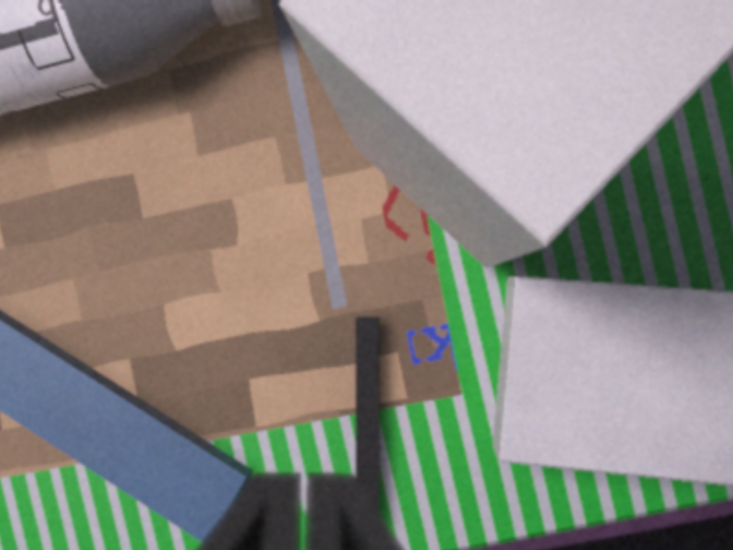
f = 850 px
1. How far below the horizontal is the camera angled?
around 86°
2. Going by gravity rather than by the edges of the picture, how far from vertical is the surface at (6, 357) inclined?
around 90°
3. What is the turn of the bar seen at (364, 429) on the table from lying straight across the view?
around 90°
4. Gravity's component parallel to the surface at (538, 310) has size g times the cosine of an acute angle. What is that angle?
around 90°
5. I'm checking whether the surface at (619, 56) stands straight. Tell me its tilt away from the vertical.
around 90°
